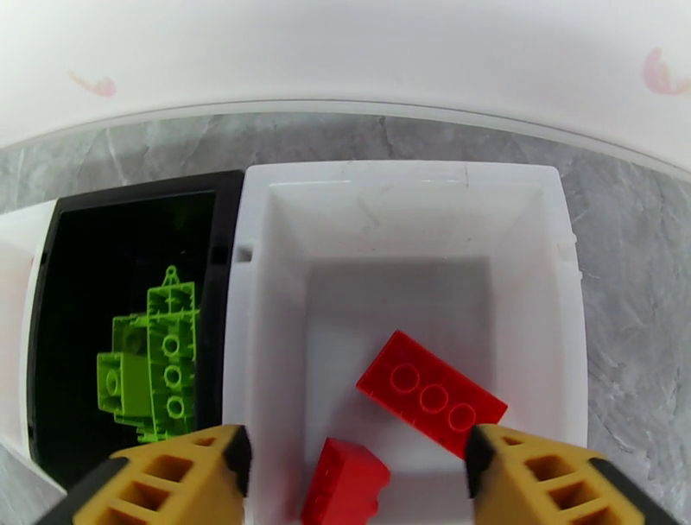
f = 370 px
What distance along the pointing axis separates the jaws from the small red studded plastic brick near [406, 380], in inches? Close to 2.1 inches.
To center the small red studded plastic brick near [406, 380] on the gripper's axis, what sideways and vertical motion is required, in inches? Move 0.8 inches right and 1.1 inches down.
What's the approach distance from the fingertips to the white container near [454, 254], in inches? Estimated 4.2 inches.
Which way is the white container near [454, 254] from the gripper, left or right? The answer is right.
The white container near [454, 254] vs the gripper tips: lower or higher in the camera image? The white container near [454, 254] is higher in the camera image.
